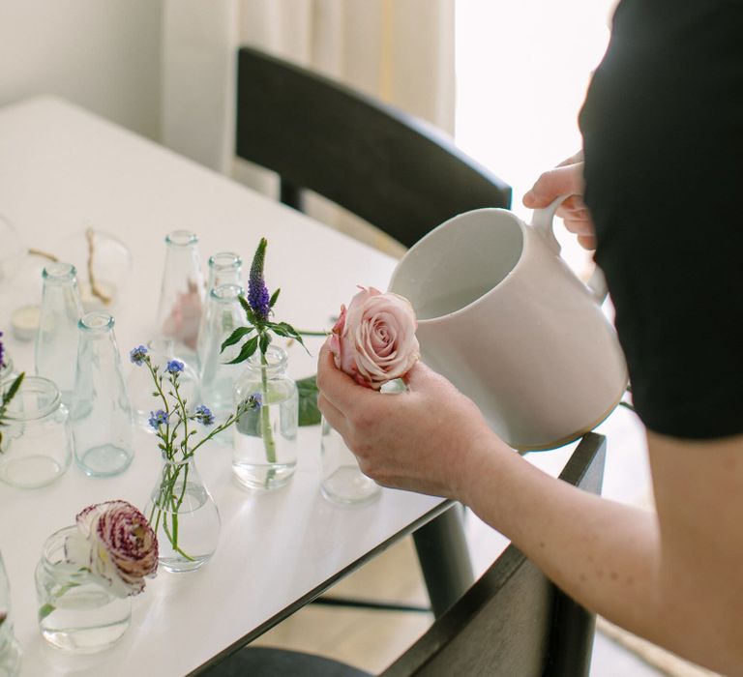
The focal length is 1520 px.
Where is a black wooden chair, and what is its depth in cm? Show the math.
Pixel: (355, 150)
Opposite edges: (237, 94), (508, 206)
Apparent size = √((508 − 237)² + (206 − 94)²) = 293 px
Real size ≈ 36.3 cm
Distance = focal length × real size / apparent size = 1520 × 36.3 / 293 = 188.3 cm
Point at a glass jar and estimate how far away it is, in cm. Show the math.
Pixel: (100, 401)
Opposite edges: (96, 312), (105, 475)
Apparent size = √((105 − 96)² + (475 − 312)²) = 163 px
Real size ≈ 14.2 cm
Distance = focal length × real size / apparent size = 1520 × 14.2 / 163 = 132.4 cm
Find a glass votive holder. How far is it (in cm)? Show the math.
Pixel: (76, 603)
Opposite edges: (44, 544), (104, 648)
Apparent size = √((104 − 44)² + (648 − 544)²) = 120 px
Real size ≈ 9.1 cm
Distance = focal length × real size / apparent size = 1520 × 9.1 / 120 = 115.3 cm
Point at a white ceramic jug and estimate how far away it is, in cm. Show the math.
Pixel: (514, 326)
Opposite edges: (438, 227), (591, 428)
Apparent size = √((591 − 438)² + (428 − 227)²) = 253 px
Real size ≈ 20.5 cm
Distance = focal length × real size / apparent size = 1520 × 20.5 / 253 = 123.2 cm
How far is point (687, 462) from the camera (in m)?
0.938
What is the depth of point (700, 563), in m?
0.953
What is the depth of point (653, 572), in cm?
99.8
